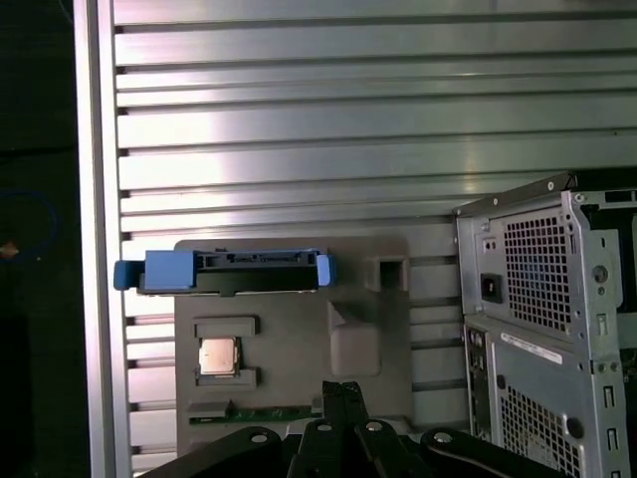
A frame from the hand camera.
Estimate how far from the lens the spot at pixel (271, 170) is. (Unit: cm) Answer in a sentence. The camera's distance to the spot at pixel (271, 170) comes out to 37.6 cm.
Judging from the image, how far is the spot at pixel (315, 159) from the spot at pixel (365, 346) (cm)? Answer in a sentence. Measured point to point, the spot at pixel (315, 159) and the spot at pixel (365, 346) are 20.7 cm apart.
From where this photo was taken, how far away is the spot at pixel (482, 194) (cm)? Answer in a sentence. The spot at pixel (482, 194) lies at roughly 38.4 cm from the camera.
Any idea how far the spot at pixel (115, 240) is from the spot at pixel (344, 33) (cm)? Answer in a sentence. The spot at pixel (115, 240) and the spot at pixel (344, 33) are 29.6 cm apart.
